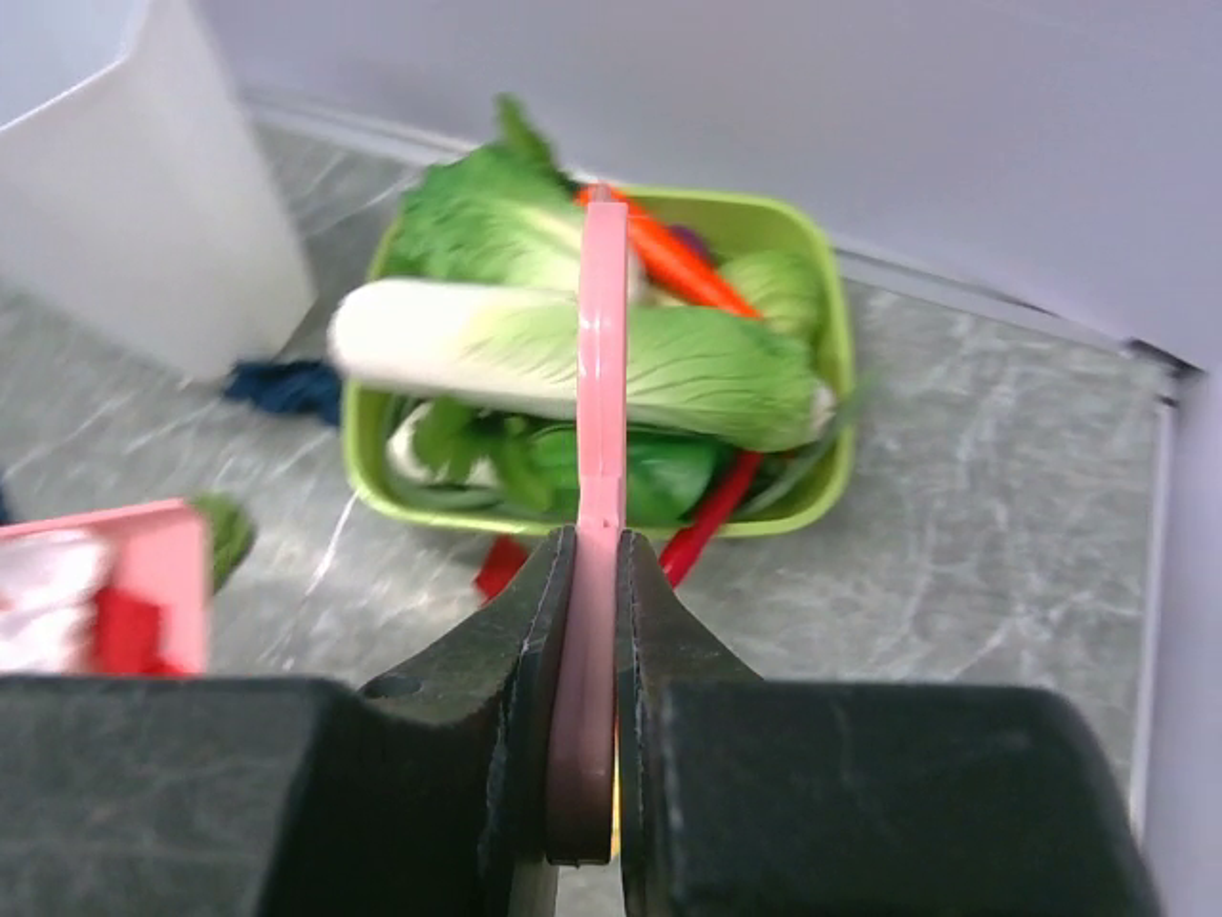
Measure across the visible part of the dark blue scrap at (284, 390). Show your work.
Real size ≈ 4.2 cm
Edge pixels: (280, 412), (291, 362)
Size in pixels = sqrt((291 - 280)^2 + (412 - 362)^2) = 51 px
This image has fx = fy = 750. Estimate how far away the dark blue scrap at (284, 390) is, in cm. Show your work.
Distance = focal length * real size / size in pixels = 750 * 4.2 / 51 = 61.8 cm
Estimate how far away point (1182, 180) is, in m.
0.491
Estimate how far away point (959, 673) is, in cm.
54.2
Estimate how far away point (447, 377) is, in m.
0.453
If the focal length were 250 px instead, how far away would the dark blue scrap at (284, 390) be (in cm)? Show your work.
Distance = focal length * real size / size in pixels = 250 * 4.2 / 51 = 20.6 cm
